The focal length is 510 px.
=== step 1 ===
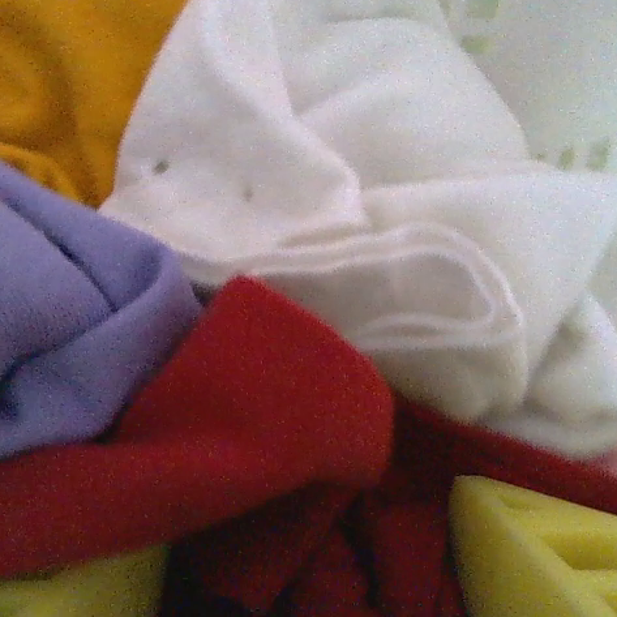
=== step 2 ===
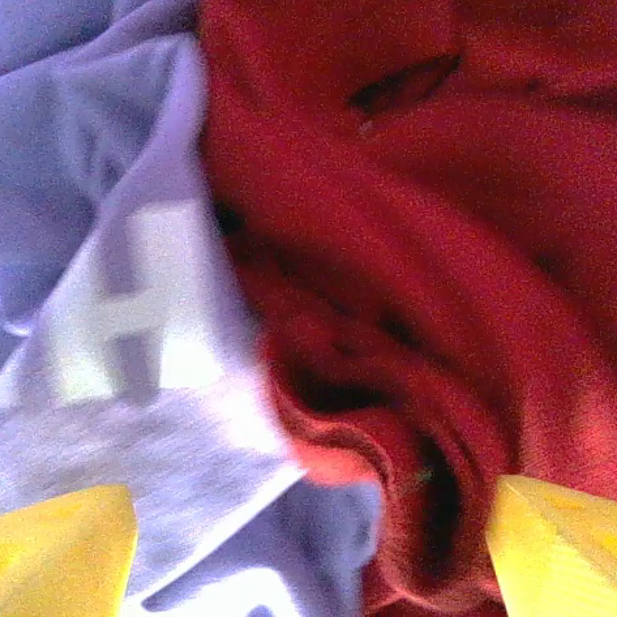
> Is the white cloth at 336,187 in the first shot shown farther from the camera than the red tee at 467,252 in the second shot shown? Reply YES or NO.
NO.
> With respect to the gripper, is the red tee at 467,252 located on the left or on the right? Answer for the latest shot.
Right.
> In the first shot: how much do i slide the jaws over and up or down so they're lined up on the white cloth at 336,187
Right 1 centimeter, up 5 centimeters.
